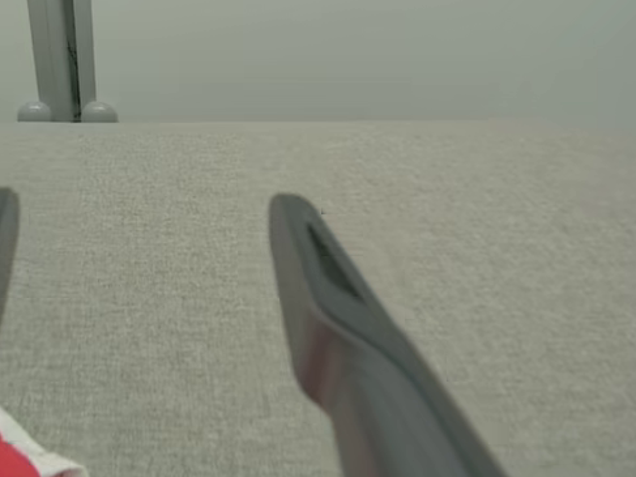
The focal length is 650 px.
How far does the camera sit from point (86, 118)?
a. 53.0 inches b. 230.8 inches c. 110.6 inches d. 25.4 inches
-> d.
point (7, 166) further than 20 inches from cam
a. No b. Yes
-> a.
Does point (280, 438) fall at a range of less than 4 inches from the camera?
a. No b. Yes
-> a.
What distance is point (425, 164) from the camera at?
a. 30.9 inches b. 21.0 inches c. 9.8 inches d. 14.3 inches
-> d.
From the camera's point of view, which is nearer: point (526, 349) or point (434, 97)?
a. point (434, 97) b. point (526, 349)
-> b.
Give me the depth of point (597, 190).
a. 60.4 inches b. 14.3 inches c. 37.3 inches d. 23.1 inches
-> b.
